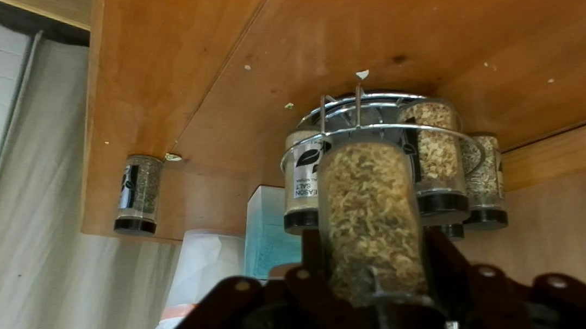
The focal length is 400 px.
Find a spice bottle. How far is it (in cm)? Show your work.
Position in the image: (134, 222)
Endpoints: (134, 234), (143, 155)
Size in the image = √((143 − 134)² + (234 − 155)²) = 80 px
Physical size ≈ 9.4 cm
Distance = focal length × physical size / size in the image = 400 × 9.4 / 80 = 47.0 cm
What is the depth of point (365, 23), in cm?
24.5
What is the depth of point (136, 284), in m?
1.43
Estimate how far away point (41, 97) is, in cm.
149.9
